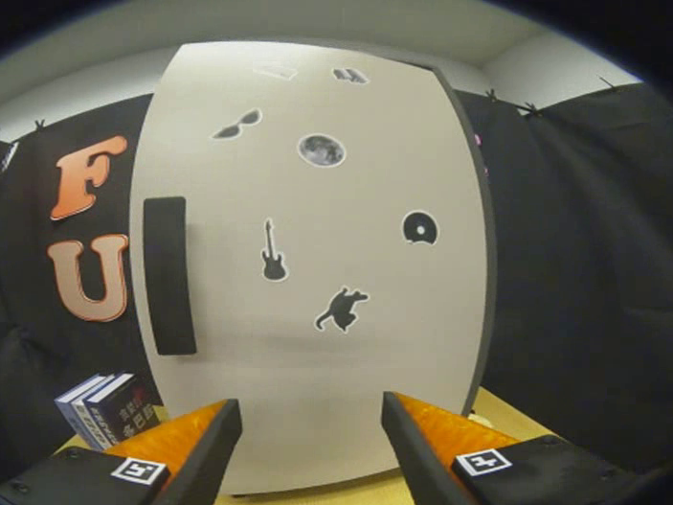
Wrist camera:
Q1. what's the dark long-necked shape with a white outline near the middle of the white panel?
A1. It's a sticker of an electric guitar.

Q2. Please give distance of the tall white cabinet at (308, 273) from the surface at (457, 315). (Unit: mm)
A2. 193

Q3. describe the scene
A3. A big off-white door or panel with a dark vertical handle on its left side fills the middle of the view, with several grey and black stickers on it. Dark curtains hang behind it, with orange-edged letters on the left and a couple of books below them. Two black and orange gripper fingers with square markers reach in from the bottom.

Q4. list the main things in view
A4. white cabinet-like door, stickers, letters, books, dark curtains, gripper fingers

